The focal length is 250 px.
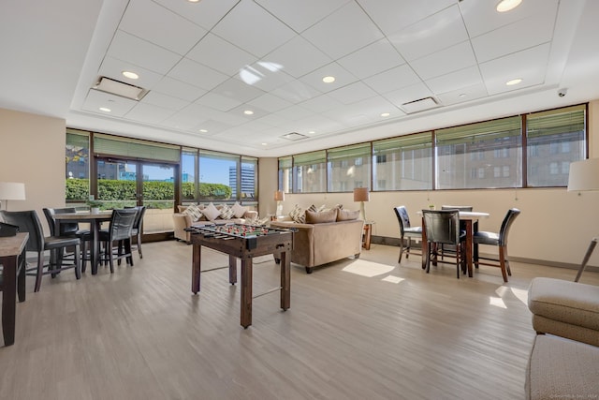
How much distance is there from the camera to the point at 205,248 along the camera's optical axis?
5551mm

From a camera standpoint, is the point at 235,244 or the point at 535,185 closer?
the point at 235,244

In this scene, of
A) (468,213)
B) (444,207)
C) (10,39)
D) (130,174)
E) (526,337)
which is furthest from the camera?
(130,174)

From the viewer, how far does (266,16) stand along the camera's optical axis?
2.29 m

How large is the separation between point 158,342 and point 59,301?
5.50 feet

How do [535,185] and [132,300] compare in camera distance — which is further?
[535,185]

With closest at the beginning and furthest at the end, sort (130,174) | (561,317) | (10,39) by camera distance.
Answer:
(561,317) → (10,39) → (130,174)

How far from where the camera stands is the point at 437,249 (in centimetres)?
457

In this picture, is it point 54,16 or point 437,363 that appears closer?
point 437,363

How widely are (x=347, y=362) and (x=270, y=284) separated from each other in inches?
68.8

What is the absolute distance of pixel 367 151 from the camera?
22.5 feet

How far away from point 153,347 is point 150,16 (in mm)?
2808

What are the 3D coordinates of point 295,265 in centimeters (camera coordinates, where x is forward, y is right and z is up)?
(434, -7, -113)

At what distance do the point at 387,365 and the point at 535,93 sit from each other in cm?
455

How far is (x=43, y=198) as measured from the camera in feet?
15.0

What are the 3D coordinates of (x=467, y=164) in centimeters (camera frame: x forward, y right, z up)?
(528, 352, 75)

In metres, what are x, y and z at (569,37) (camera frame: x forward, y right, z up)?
(2.53, 2.71, 1.62)

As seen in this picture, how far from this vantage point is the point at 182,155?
713 centimetres

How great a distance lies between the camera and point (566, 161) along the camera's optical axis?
4.26 metres

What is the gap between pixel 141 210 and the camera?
4.52m

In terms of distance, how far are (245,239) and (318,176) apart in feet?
19.7

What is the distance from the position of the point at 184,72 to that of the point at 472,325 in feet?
13.9

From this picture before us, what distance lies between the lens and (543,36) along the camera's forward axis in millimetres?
2525
